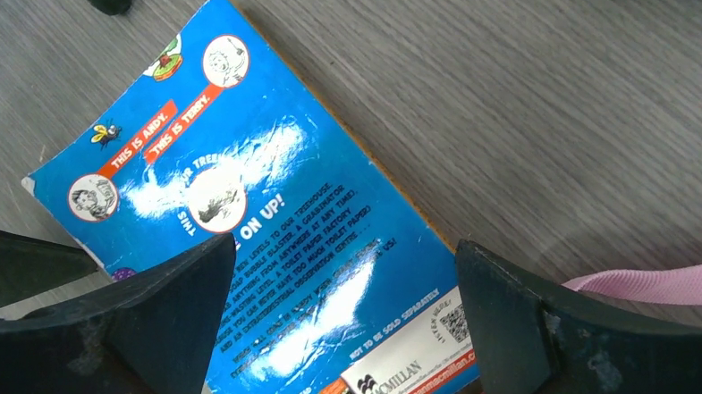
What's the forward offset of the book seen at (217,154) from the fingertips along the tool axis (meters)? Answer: 0.045 meters.
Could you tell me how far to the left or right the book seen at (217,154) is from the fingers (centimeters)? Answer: Left 5.7 centimeters.
